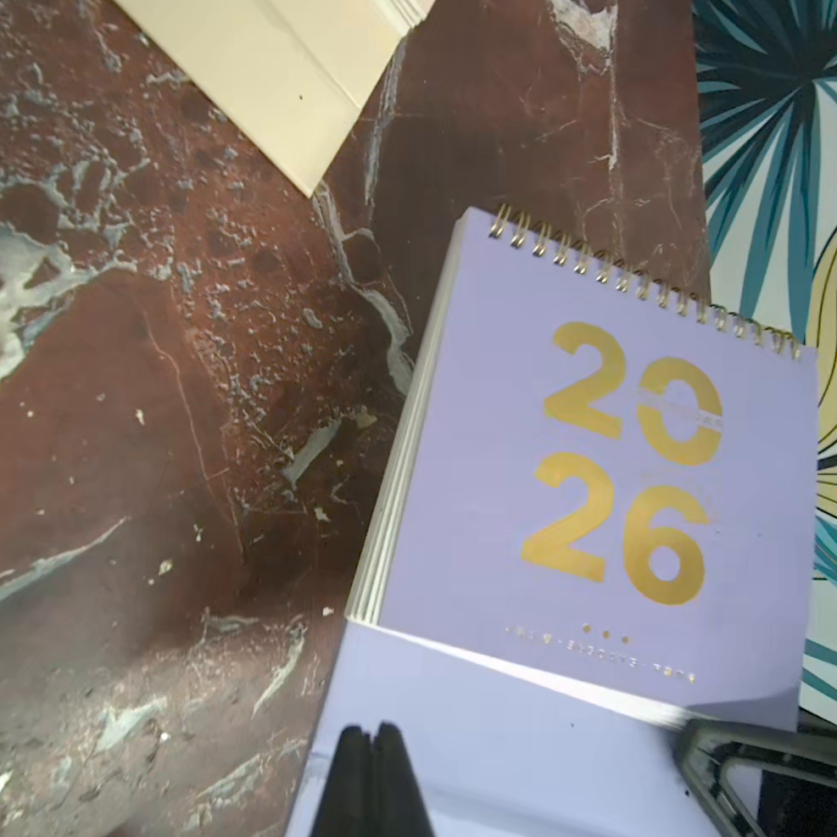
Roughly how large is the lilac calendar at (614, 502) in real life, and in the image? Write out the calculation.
Real span ≈ 13.4 cm
Edges: (568, 676), (672, 288)
Apparent span = √((672 - 568)² + (676 - 288)²) = 402 px
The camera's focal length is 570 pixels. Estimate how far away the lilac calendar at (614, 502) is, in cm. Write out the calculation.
Distance = focal length · real span / apparent span = 570 · 13.4 / 402 = 19.0 cm
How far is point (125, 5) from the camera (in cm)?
18.0
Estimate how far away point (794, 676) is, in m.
0.191
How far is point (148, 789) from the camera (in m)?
0.206
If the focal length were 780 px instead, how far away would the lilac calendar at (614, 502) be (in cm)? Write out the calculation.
Distance = focal length · real span / apparent span = 780 · 13.4 / 402 = 26.0 cm
